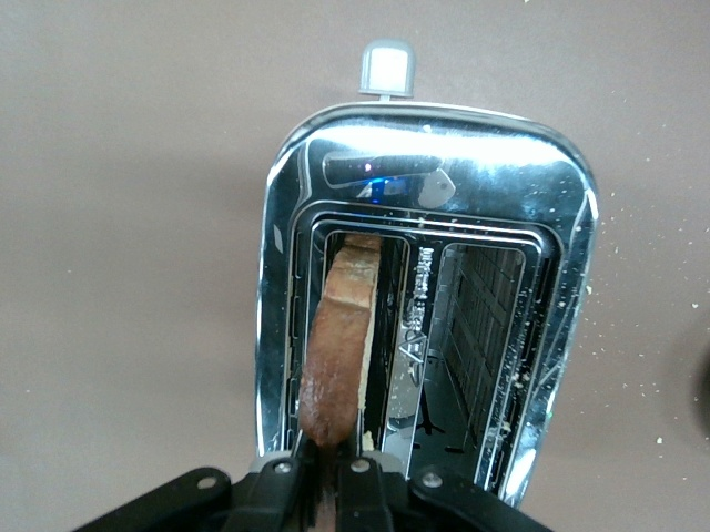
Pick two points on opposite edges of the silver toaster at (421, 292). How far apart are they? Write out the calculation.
Real size ≈ 14.8 cm
Opposite edges: (261, 260), (575, 323)
Apparent size = √((575 - 261)² + (323 - 260)²) = 320 px
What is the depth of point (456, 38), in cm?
32.5
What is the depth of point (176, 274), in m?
0.390
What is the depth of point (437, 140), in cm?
17.4
